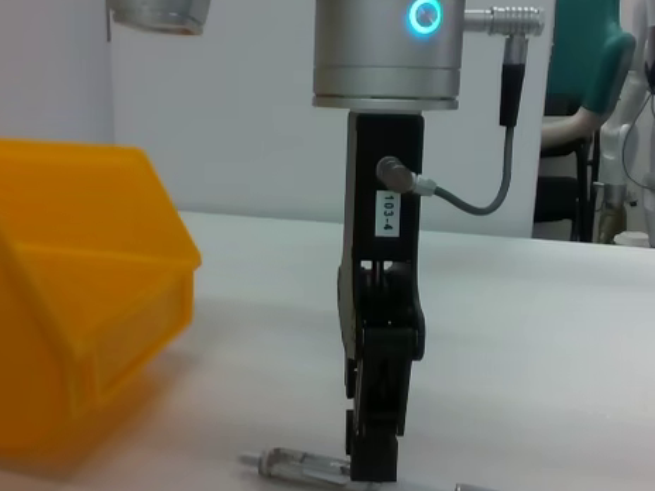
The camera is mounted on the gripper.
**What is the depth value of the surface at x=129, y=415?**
About 42.5 cm.

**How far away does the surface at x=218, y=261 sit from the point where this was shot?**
The camera is 66.3 cm from the surface at x=218, y=261.

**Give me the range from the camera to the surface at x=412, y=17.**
The depth is 28.4 cm.

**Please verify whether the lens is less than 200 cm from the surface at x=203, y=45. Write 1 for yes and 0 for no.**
1

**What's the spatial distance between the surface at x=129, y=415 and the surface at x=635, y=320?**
About 32.9 cm.

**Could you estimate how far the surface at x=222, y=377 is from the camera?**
46.9 cm from the camera.

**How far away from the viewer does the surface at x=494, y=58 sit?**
It's 73.1 cm away.

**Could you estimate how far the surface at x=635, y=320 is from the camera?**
Close to 56.7 cm.

